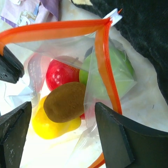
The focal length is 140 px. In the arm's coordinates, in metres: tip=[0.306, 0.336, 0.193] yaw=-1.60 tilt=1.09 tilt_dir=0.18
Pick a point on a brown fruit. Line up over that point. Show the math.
Brown fruit: pixel (64, 101)
Going straight down, the gripper lands at: (73, 104)
Gap right in the picture ≈ -0.012 m
Gap up in the picture ≈ 0.004 m
Picture right, in the arm's axes = (cos(yaw), sin(yaw)) = (cos(-1.60), sin(-1.60)) = (-0.029, -1.000)
Picture up, in the arm's axes = (-sin(yaw), cos(yaw)) = (1.000, -0.029)
Move = gap right * picture right + gap up * picture up = -0.012 * (-0.029, -1.000) + 0.004 * (1.000, -0.029) = (0.004, 0.012) m
Target = tip + move = (0.306, 0.336) + (0.004, 0.012) = (0.310, 0.348) m
Length of the move = sqrt(0.004^2 + 0.012^2) = 0.013 m
Lined up to begin with (within 0.02 m)? 0.013 < 0.02, so yes
